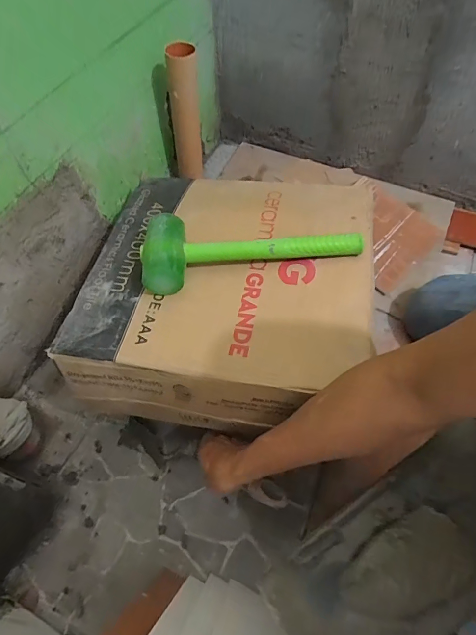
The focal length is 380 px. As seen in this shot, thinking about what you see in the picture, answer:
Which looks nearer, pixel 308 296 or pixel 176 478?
pixel 308 296

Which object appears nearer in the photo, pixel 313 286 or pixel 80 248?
pixel 313 286

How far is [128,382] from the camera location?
52.3 cm

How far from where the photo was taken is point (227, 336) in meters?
0.502

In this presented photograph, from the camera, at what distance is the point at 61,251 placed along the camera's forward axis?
2.238 feet

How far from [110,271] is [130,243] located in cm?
5.7

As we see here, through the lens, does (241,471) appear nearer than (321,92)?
Yes

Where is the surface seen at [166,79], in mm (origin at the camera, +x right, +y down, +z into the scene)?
(-146, -483, 769)

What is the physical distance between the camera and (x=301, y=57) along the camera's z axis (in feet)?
2.704

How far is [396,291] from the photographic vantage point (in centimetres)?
82.2

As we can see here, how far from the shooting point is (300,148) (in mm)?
975

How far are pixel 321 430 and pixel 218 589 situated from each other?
328 millimetres

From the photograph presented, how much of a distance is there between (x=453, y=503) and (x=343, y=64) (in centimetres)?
83.3

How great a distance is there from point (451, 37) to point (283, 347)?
68.5cm

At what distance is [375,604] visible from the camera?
0.363 m

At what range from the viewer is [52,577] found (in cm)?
56.7

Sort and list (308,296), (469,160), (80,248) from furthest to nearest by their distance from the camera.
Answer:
(469,160) > (80,248) > (308,296)

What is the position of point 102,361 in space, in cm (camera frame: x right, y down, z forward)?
(-17.8, 5.8, 49.8)

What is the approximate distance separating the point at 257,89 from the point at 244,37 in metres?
0.108

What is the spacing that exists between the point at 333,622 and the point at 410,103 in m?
0.894

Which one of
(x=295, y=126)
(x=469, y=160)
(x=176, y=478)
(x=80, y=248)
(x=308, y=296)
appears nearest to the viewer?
(x=308, y=296)

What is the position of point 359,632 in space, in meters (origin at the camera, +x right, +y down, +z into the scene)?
(0.115, 0.297, 0.358)

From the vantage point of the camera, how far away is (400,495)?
39.7 cm
